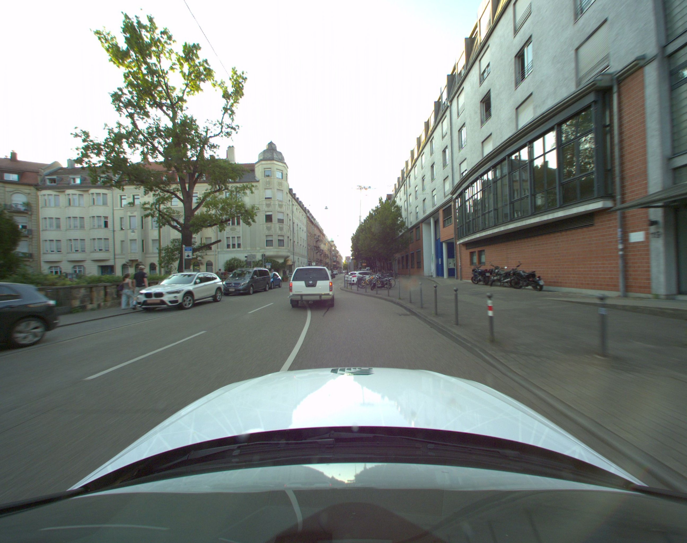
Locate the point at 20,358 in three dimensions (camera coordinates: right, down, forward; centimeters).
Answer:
(-621, 165, 487)

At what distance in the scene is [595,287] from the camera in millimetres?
9590

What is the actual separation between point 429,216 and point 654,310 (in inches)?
961

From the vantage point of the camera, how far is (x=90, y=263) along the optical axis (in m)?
40.7

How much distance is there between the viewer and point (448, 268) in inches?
1010

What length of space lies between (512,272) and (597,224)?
4090 millimetres

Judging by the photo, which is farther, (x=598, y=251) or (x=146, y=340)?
(x=598, y=251)

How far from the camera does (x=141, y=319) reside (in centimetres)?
868

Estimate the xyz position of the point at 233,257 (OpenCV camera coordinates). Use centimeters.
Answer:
(-1781, -193, 3999)

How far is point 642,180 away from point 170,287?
17.0 meters

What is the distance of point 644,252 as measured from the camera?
795 centimetres

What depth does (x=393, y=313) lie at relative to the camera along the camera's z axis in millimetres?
9261

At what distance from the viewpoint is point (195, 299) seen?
11587mm

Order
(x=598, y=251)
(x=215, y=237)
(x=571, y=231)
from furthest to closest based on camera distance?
(x=215, y=237), (x=571, y=231), (x=598, y=251)

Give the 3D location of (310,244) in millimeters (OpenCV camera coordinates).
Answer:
(-10202, -6774, 70052)

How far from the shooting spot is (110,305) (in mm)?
11597

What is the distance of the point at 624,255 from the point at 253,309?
1343 centimetres

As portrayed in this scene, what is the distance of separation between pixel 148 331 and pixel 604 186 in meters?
15.2

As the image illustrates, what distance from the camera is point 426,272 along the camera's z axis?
3280 centimetres

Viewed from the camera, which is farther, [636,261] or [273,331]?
[636,261]

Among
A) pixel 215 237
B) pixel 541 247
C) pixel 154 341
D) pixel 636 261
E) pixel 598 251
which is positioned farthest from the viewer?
pixel 215 237

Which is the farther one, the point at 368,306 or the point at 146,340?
the point at 368,306

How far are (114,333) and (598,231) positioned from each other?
1587cm
